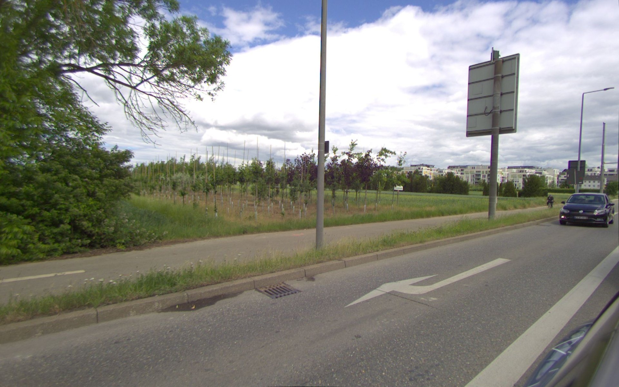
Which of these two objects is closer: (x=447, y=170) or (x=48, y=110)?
(x=48, y=110)

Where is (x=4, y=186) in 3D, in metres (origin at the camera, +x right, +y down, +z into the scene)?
(-7.05, -0.08, 7.49)

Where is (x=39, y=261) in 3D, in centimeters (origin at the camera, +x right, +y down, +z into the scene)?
(-608, 157, 733)

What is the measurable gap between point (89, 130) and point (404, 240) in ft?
29.0

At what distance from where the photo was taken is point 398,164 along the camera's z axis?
87.2ft

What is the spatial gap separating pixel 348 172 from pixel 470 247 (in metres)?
19.2

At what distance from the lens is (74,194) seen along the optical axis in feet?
27.7

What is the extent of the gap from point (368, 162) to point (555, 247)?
57.5 ft

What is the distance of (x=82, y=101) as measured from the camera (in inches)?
414

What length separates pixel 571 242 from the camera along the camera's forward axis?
30.0ft

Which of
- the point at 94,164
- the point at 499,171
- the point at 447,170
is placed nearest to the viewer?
the point at 94,164

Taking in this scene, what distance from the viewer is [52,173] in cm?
830

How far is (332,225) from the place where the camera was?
1617 cm

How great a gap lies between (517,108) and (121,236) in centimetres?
1668

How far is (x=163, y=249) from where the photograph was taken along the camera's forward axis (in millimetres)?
9101

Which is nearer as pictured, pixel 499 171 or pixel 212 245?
pixel 212 245

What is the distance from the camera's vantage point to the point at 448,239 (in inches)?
348

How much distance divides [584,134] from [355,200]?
22191 millimetres

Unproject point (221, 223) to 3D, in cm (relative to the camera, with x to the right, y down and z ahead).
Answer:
(-340, 129, 1290)

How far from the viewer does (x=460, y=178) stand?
73.1m

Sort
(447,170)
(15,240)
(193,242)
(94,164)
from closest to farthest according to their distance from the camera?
(15,240) < (94,164) < (193,242) < (447,170)

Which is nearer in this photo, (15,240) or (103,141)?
(15,240)

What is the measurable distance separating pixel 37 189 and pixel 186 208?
9858 millimetres
